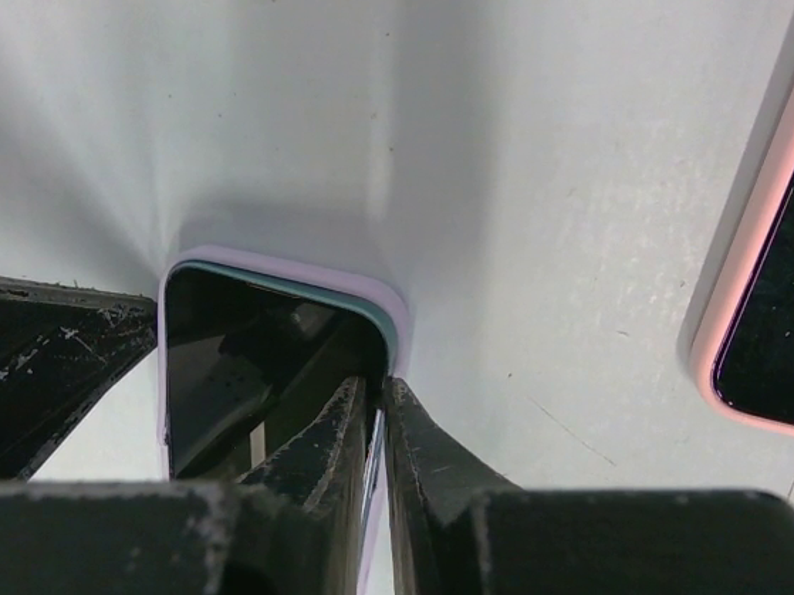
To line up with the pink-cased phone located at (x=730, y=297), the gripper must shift right.
